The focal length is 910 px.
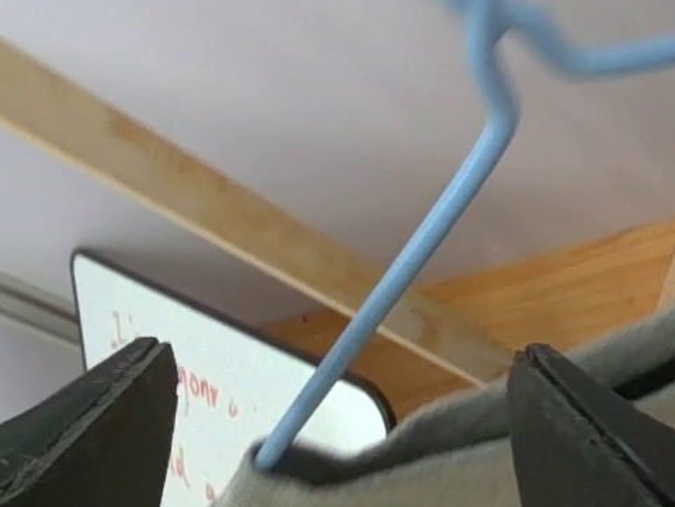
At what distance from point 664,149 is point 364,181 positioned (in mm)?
200

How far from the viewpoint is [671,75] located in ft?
1.644

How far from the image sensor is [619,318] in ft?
2.079

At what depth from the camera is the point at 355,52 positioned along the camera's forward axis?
517 mm

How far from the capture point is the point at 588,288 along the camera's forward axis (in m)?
0.659

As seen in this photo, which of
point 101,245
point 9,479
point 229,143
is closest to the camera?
point 9,479

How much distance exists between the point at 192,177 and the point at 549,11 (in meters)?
0.226

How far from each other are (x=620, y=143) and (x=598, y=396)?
18.85 inches

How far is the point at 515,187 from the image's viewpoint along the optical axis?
24.60 inches

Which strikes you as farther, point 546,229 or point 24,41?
point 546,229

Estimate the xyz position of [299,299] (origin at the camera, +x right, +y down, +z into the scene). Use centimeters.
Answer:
(-3.5, 4.3, 83.4)

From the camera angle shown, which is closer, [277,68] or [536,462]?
[536,462]

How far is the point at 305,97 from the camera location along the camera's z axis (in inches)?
21.92

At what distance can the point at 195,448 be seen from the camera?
67.0 cm

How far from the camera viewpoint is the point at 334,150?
1.996 feet

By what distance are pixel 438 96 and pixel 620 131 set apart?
4.51 inches

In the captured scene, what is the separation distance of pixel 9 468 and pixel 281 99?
48.4cm

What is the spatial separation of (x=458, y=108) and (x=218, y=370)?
0.778 ft

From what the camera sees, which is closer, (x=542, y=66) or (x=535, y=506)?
(x=535, y=506)

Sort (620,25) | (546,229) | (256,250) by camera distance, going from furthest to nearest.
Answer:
1. (546,229)
2. (620,25)
3. (256,250)

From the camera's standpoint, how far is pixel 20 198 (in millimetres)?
714

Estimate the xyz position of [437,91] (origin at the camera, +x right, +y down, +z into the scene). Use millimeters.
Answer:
(59, -96, 541)

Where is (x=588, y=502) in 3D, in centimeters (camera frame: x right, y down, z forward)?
(2.9, 2.9, 10.3)
